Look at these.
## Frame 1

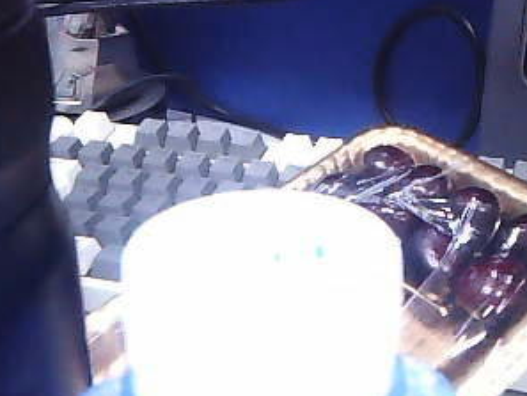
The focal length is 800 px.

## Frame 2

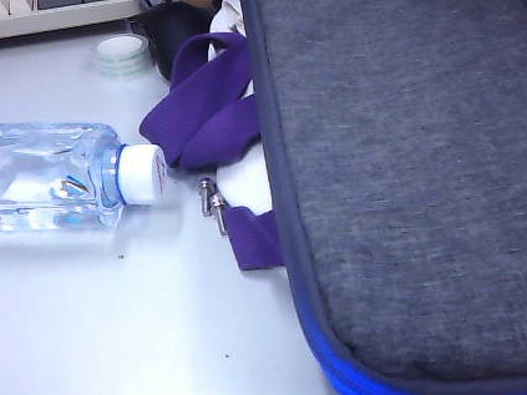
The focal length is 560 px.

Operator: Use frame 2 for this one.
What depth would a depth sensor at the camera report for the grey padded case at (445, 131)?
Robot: Approximately 250 mm.
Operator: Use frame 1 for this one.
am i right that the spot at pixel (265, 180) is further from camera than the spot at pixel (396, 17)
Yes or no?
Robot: no
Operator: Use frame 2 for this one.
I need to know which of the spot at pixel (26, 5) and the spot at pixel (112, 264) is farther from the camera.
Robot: It would be the spot at pixel (26, 5).
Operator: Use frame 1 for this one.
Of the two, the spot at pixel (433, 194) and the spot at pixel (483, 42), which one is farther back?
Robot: Looks like the spot at pixel (483, 42).
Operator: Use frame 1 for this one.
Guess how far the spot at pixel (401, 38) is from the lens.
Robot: It's about 487 mm away.
